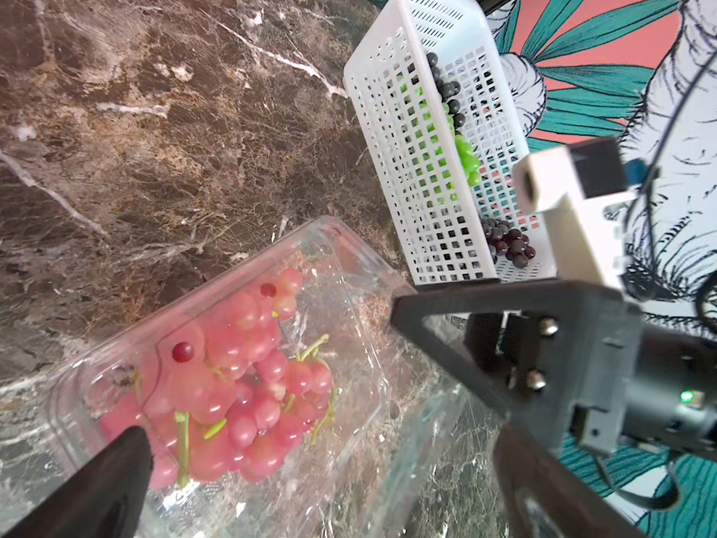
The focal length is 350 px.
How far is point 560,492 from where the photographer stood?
7.9 centimetres

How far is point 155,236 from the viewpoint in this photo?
20.4 cm

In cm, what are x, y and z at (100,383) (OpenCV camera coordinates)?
(-13.4, 5.6, 17.2)

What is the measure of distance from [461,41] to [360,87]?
0.685 feet

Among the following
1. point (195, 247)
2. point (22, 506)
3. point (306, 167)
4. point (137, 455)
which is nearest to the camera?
point (137, 455)

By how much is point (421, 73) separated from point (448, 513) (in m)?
0.41

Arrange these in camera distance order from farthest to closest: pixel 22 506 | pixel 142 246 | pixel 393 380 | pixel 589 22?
pixel 589 22 > pixel 393 380 > pixel 142 246 > pixel 22 506

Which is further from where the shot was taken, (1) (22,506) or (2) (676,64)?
(2) (676,64)

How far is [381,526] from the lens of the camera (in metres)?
0.32

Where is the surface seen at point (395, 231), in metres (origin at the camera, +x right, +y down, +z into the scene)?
(0.040, -0.043, 0.416)

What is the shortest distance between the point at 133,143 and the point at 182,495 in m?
0.20

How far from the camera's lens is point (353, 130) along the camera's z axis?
385 millimetres

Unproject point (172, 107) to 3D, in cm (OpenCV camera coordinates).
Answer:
(-12.9, -10.5, 22.3)

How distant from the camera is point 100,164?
0.18 metres

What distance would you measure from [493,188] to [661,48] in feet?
0.83

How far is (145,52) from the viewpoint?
0.699 feet

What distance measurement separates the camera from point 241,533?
22.1cm

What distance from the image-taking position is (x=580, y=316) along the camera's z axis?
0.15 m

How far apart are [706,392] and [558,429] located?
7.9cm

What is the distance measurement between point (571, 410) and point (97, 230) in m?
0.24

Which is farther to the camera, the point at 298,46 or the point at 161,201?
the point at 298,46

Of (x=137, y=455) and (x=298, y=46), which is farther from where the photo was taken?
(x=298, y=46)

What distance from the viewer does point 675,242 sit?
1.663 feet
